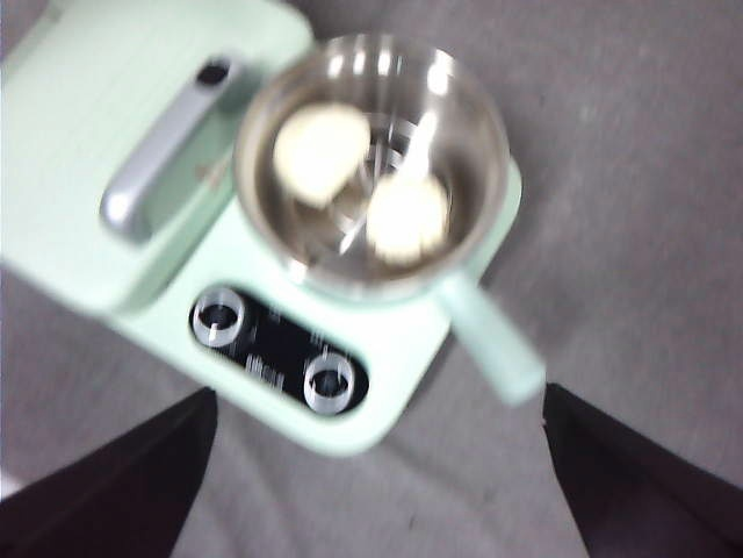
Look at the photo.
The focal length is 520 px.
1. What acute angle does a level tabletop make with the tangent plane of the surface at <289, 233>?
about 57°
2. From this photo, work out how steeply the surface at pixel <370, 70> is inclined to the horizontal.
about 50°
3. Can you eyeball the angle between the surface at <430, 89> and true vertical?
about 35°
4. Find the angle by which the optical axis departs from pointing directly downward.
about 11°
